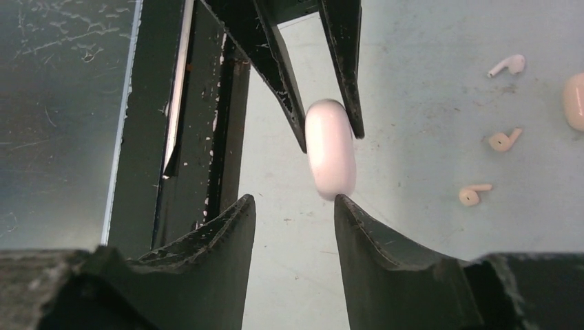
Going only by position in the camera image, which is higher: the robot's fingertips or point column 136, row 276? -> In the camera image, the robot's fingertips appear higher than point column 136, row 276.
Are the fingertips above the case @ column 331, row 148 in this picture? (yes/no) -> No.
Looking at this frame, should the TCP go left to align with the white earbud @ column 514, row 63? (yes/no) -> no
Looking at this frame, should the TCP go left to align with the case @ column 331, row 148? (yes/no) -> no
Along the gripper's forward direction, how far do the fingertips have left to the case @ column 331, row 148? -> The case @ column 331, row 148: 1.4cm.
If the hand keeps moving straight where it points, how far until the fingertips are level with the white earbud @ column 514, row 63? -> Approx. 17.0cm.
